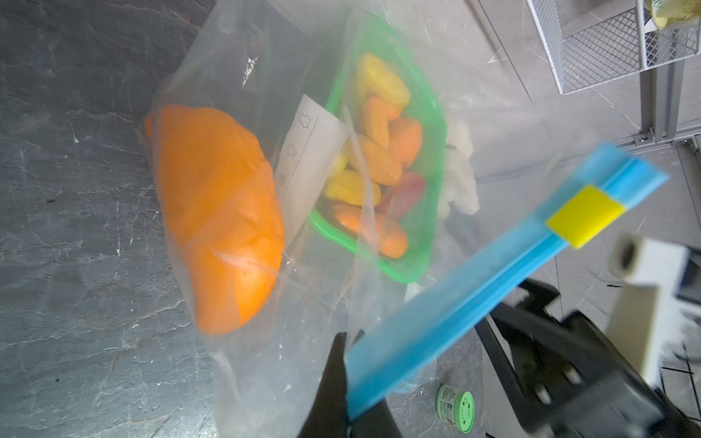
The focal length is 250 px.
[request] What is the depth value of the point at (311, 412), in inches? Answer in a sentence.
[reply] Looking through the camera, the point at (311, 412) is about 2.4 inches away.
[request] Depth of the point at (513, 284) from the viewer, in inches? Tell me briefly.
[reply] The point at (513, 284) sits 3.3 inches from the camera.
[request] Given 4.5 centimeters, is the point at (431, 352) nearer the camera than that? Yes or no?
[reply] no
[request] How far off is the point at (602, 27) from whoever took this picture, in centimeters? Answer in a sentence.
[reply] From the lens, the point at (602, 27) is about 37.0 centimeters away.
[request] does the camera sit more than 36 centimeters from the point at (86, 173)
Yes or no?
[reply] no
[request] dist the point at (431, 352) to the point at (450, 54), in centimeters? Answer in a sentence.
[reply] The direct distance between the point at (431, 352) and the point at (450, 54) works out to 54.2 centimeters.
